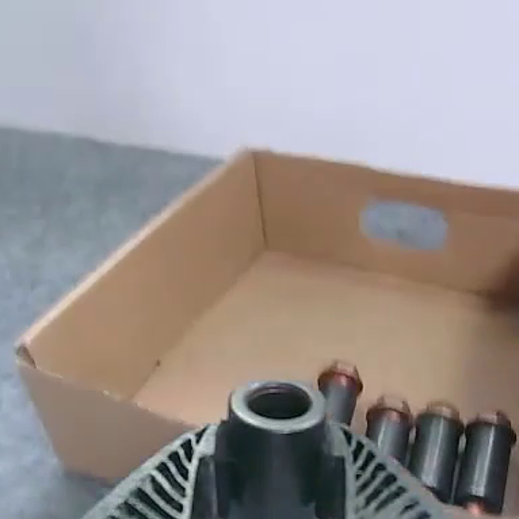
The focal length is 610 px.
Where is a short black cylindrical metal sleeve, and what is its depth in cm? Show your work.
Position in the image: (273, 430)
Edges: (226, 471), (318, 480)
Span in the image = sqrt((318 - 226)^2 + (480 - 471)^2) = 92 px
Real span ≈ 1.8 cm
Depth = focal length * real span / span in the image = 610 * 1.8 / 92 = 11.9 cm
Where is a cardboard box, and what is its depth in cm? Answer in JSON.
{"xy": [258, 278], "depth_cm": 35.2}
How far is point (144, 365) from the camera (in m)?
0.28
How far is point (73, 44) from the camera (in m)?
0.50
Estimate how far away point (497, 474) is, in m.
0.23
